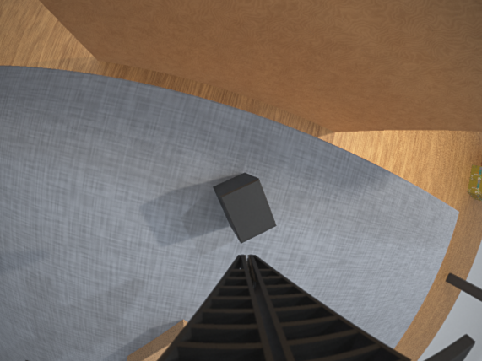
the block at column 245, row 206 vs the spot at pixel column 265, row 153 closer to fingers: The block at column 245, row 206
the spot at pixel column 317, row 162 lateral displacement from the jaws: 10.0 centimetres right
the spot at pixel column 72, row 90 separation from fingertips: 24.1 centimetres
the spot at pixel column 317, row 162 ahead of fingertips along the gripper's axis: 14.0 centimetres
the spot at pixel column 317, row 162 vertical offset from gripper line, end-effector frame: 5.1 centimetres up
